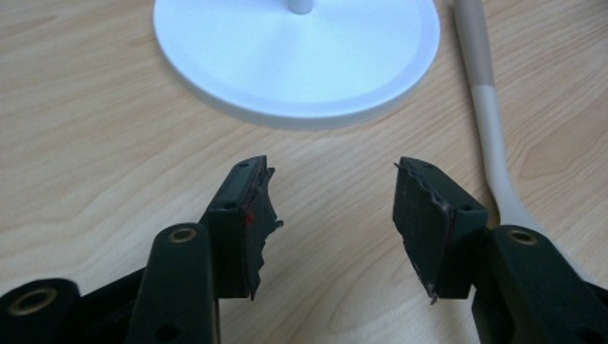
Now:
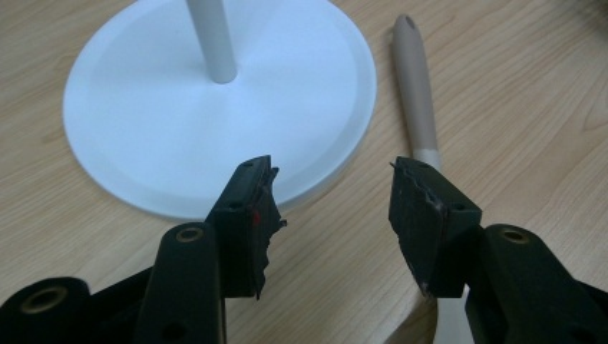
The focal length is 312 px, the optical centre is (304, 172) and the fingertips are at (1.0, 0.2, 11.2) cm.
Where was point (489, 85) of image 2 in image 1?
[539, 48]
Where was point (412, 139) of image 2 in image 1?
[472, 78]
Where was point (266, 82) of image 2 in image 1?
[338, 18]
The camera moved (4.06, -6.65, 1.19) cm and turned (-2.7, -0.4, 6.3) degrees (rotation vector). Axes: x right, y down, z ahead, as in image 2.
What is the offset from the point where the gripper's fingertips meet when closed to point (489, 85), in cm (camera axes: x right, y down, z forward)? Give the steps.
In image 1: (539, 48)
Lens distortion: small
Corrected for the turn = (539, 48) rotated by (2.7, 0.4, -6.3) degrees = (531, 4)
Shift in y = 4 − 85 = -81 px
Pixels from centre = 4 − 172 = -168 px
Depth = (focal length × move down − pixels from centre × move ahead) / shift = (312 × (-6.65) − (-168) × 1.19) / (-81) = (-2074.8 − (-199.92)) / (-81) = -1874.88 / (-81) = 23.1 cm
Right of the camera ≈ 13.9 cm
Down from the camera ≈ -6.5 cm
From the fingertips = (right, down, depth) − fingertips = (13.9, -6.5, 23.1) − (1.0, 0.2, 11.2) = (12.9, -6.7, 11.9) cm
Between the fingers? no
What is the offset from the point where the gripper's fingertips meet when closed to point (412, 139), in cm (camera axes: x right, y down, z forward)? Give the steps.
In image 1: (472, 78)
Lens distortion: small
Corrected for the turn = (472, 78) rotated by (2.7, 0.4, -6.3) degrees = (465, 43)
Shift in y = 43 − 139 = -96 px
Pixels from centre = 43 − 172 = -129 px
Depth = (focal length × move down − pixels from centre × move ahead) / shift = (312 × (-6.65) − (-129) × 1.19) / (-96) = (-2074.8 − (-153.51)) / (-96) = -1921.29 / (-96) = 20.0 cm
Right of the camera = (x − centre x) × depth / focal length = (412 − 304) × 20.0 / 312 = 6.9 cm
Down from the camera = (y − centre y) × depth / focal length = (139 − 172) × 20.0 / 312 = -2.1 cm
From the fingertips = (right, down, depth) − fingertips = (6.9, -2.1, 20.0) − (1.0, 0.2, 11.2) = (5.9, -2.3, 8.8) cm
Between the fingers? no
